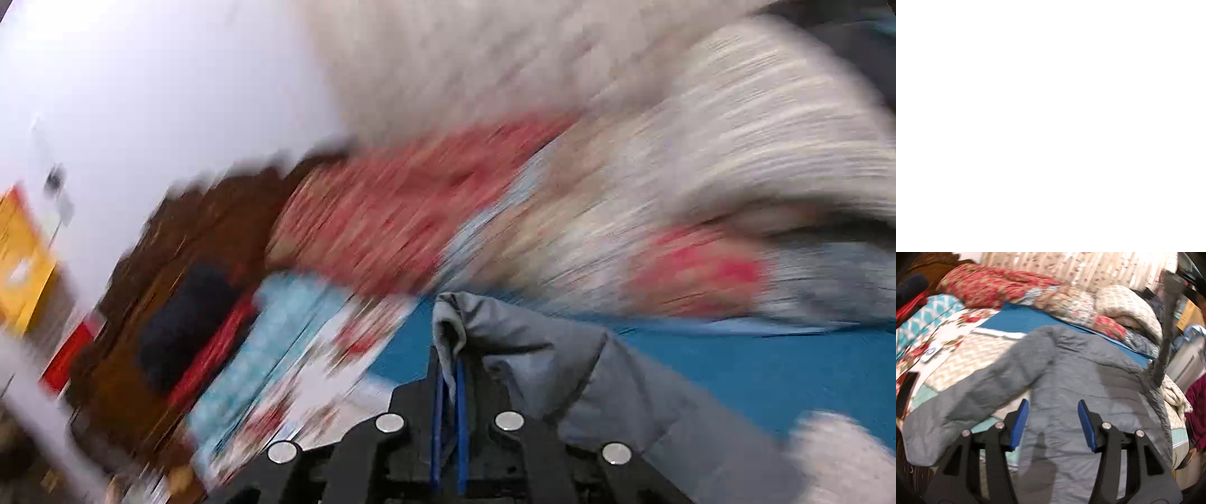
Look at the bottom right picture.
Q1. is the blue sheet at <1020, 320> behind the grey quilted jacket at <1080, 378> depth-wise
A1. yes

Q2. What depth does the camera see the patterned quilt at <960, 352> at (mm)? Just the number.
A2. 286

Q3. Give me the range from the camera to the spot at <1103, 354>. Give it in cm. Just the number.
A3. 37.3

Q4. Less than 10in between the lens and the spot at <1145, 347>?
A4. no

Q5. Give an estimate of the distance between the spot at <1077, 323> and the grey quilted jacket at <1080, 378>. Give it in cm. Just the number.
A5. 44.1

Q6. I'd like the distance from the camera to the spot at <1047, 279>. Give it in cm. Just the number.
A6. 84.4

